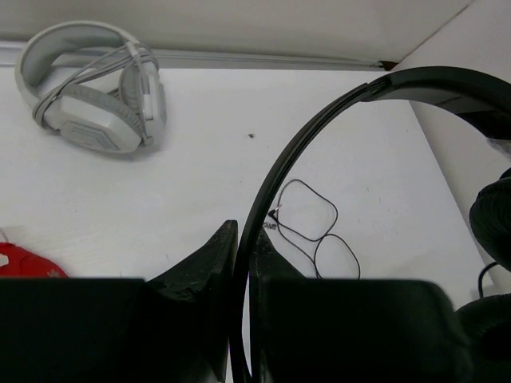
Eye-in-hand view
> How wide does the headphones @ (123,120) measure? Answer in a sentence.
That'd be about 19.1 cm.
> camera to the headphones @ (123,120) distance pls
Answer in a sentence.
I'd say 37.9 cm.
